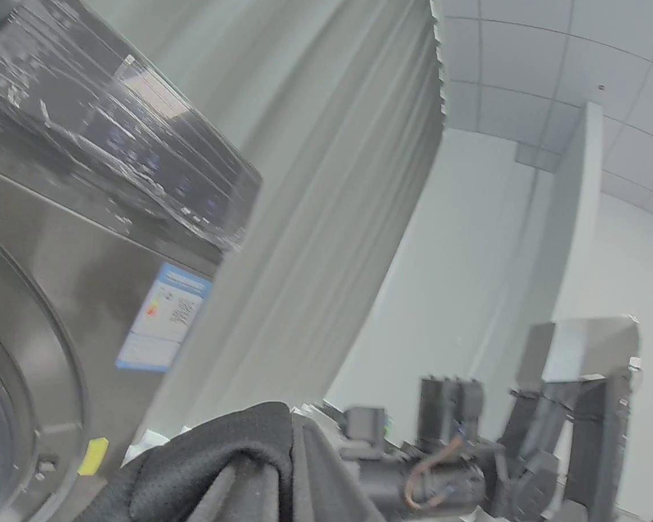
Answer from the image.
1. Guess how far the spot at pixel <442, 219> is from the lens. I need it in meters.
2.575 meters
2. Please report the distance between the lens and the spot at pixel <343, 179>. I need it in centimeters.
132.5 centimeters
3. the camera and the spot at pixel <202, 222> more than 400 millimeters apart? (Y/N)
N
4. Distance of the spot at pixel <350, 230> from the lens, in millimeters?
1568 millimeters
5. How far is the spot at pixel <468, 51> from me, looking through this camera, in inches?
74.6 inches
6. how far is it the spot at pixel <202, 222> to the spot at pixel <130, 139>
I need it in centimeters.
9.5 centimeters
